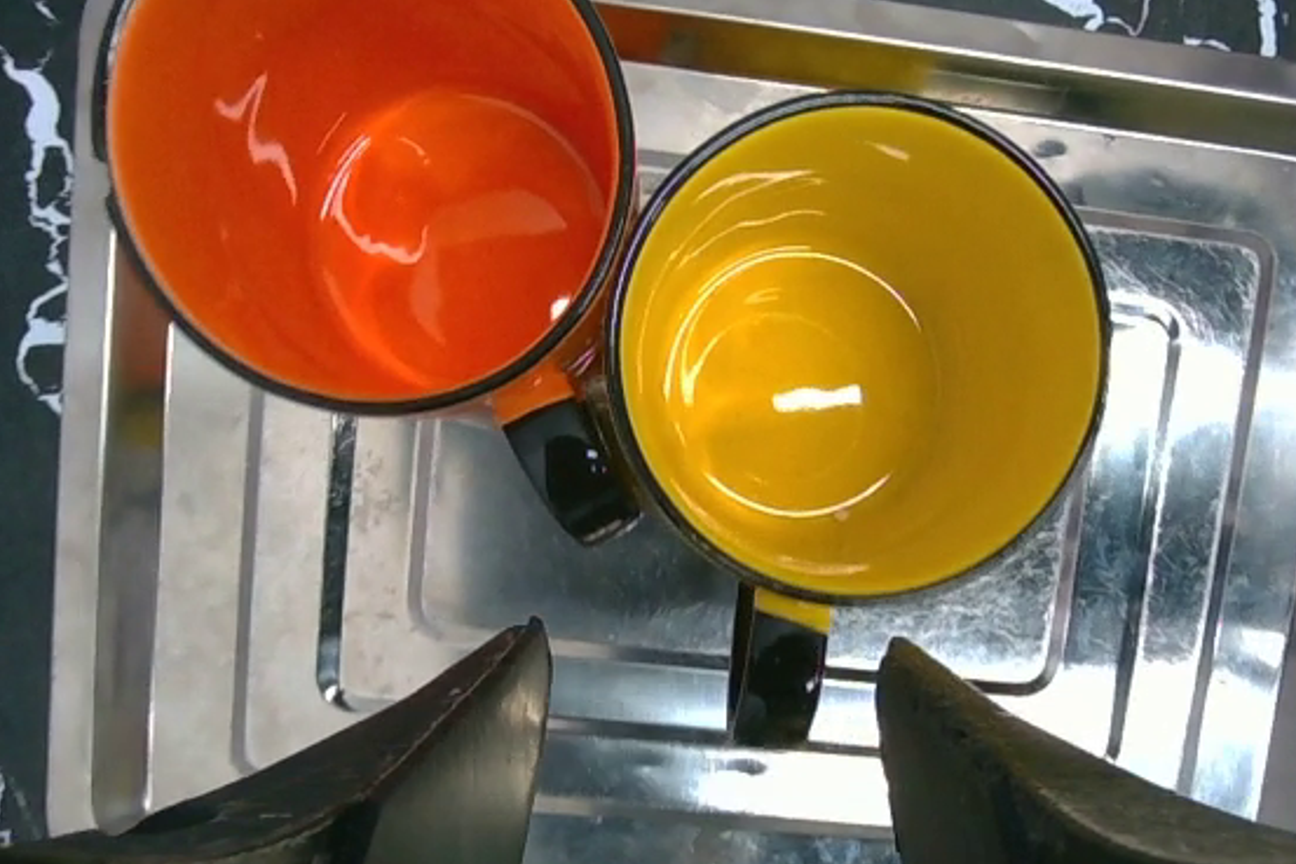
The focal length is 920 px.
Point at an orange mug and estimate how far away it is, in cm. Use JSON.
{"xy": [373, 169], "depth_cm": 22.2}
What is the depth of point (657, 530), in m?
0.244
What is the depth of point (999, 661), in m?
0.253
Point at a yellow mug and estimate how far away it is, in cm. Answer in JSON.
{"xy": [858, 352], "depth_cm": 23.5}
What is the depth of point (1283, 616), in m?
0.255
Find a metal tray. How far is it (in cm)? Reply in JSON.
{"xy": [275, 563], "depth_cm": 23.9}
